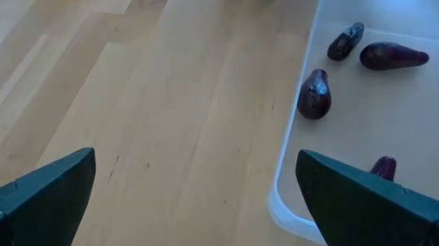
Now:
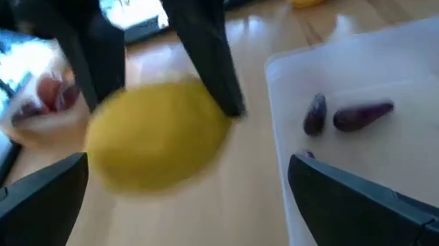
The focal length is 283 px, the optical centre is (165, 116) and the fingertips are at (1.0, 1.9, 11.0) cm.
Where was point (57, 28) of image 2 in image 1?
out of view
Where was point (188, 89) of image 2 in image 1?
out of view
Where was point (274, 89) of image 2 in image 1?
out of view
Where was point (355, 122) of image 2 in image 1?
[385, 59]
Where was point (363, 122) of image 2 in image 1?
[392, 63]
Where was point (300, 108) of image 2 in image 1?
[335, 30]
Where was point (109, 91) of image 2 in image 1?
out of view
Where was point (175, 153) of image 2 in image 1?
out of view
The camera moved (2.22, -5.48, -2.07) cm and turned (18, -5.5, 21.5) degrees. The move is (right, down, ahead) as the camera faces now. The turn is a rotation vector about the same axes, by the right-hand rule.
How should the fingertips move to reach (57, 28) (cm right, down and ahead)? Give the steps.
Match in image 1: out of view, so can't triangulate
Depth ≈ 14.2 cm
Right of the camera = (x - centre x) × depth / focal length = (57 - 165) × 14.2 / 283 = -5.4 cm
Down from the camera = (y - centre y) × depth / focal length = (28 - 116) × 14.2 / 283 = -4.4 cm
From the fingertips = (right, down, depth) - fingertips = (-5.4, -4.4, 14.2) - (1.0, 1.9, 11.0) = (-6.4, -6.3, 3.2) cm
Between the fingers? no
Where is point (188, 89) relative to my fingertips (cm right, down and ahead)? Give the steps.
Match in image 1: out of view, so can't triangulate
Depth ≈ 11.3 cm
Right of the camera = (x - centre x) × depth / focal length = (188 - 165) × 11.3 / 283 = 0.9 cm
Down from the camera = (y - centre y) × depth / focal length = (89 - 116) × 11.3 / 283 = -1.1 cm
From the fingertips = (right, down, depth) - fingertips = (0.9, -1.1, 11.3) - (1.0, 1.9, 11.0) = (-0.1, -3.0, 0.3) cm
Between the fingers? no
